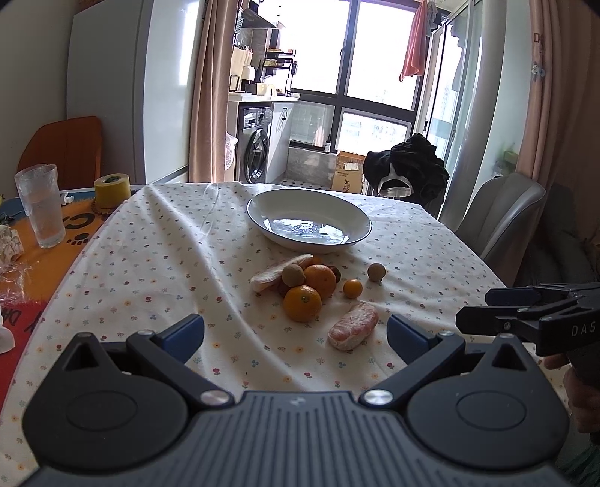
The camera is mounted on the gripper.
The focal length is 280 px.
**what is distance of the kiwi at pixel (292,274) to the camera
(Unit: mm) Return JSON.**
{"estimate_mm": 307}

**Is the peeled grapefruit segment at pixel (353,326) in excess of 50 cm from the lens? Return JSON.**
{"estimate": false}

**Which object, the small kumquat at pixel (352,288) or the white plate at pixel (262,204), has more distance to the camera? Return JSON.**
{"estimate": "white plate"}

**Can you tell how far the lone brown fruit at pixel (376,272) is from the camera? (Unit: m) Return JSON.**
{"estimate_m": 0.377}

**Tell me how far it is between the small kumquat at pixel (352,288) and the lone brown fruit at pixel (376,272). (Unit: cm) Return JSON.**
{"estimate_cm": 5.9}

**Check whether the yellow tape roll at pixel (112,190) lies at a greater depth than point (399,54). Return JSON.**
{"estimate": false}

